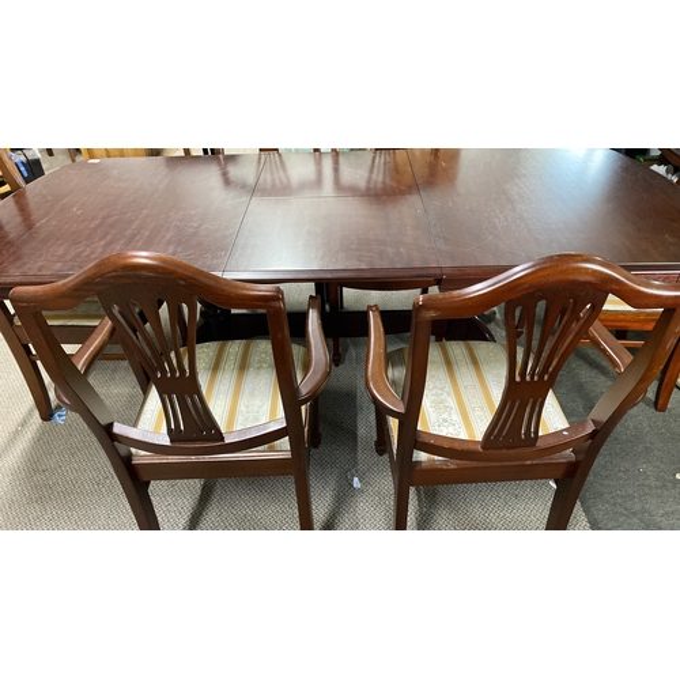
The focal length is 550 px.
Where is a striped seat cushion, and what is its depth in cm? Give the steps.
Position in the image: (463, 391)
Endpoints: (389, 380), (559, 405)
Apparent span = sqrt((559 - 389)^2 + (405 - 380)^2) = 172 px
Actual span ≈ 44.5 cm
Depth = focal length * actual span / apparent span = 550 * 44.5 / 172 = 142.3 cm
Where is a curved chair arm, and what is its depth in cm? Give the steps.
Position in the image: (380, 367)
Endpoints: (370, 305), (389, 415)
Apparent span = sqrt((389 - 370)^2 + (415 - 305)^2) = 112 px
Actual span ≈ 24.5 cm
Depth = focal length * actual span / apparent span = 550 * 24.5 / 112 = 120.3 cm
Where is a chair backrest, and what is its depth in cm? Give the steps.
Position in the image: (161, 343)
Endpoints: (17, 289), (297, 395)
Apparent span = sqrt((297 - 17)^2 + (395 - 289)^2) = 299 px
Actual span ≈ 54.0 cm
Depth = focal length * actual span / apparent span = 550 * 54.0 / 299 = 99.3 cm
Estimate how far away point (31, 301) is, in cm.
93.5
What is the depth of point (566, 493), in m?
1.321
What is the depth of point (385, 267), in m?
1.377
